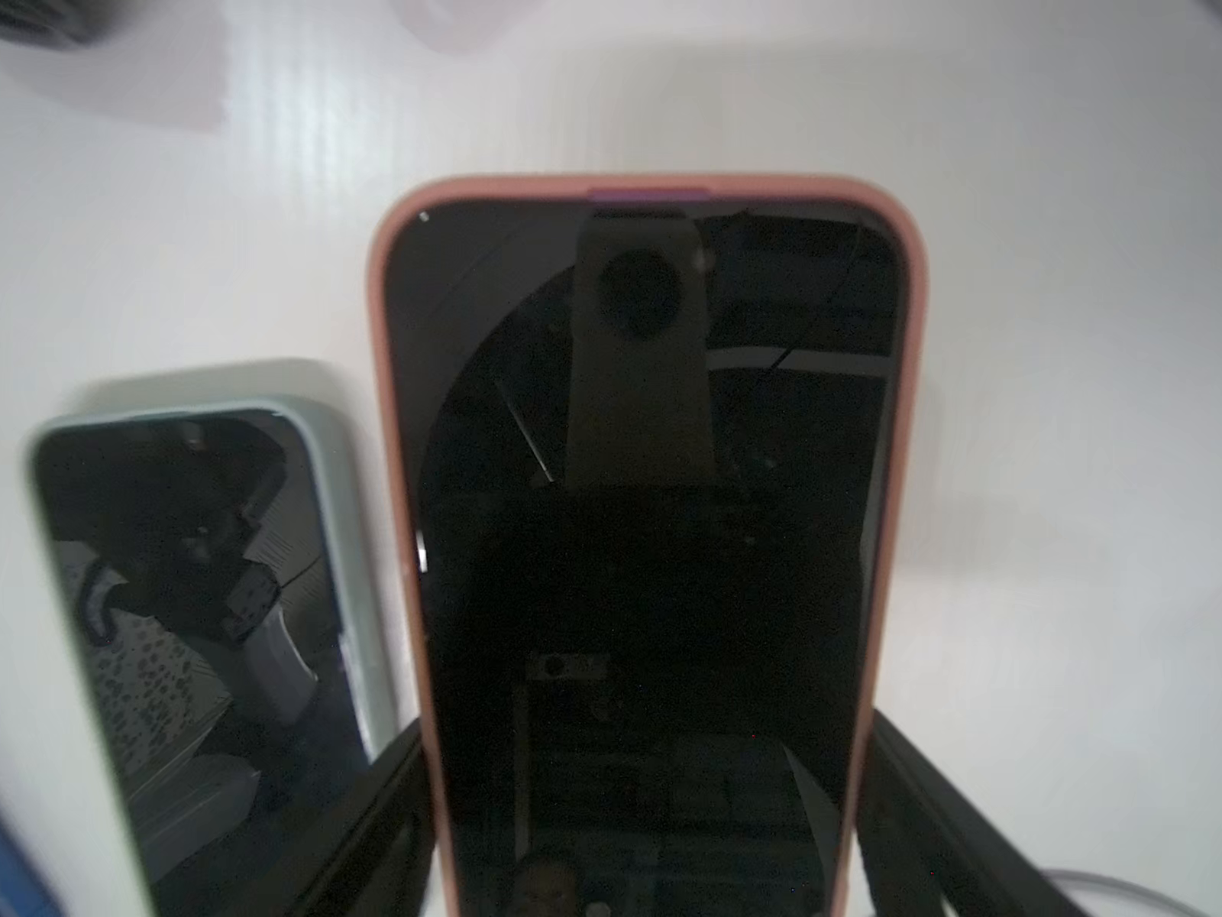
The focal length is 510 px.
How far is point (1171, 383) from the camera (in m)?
0.129
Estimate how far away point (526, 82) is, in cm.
11.5
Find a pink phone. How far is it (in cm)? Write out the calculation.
Position in the image: (641, 791)
Opposite edges: (399, 547), (893, 543)
Span in pixels = sqrt((893 - 399)^2 + (547 - 543)^2) = 494 px
Physical span ≈ 7.6 cm
Distance = focal length * physical span / span in pixels = 510 * 7.6 / 494 = 7.8 cm
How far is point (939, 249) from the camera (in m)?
0.124
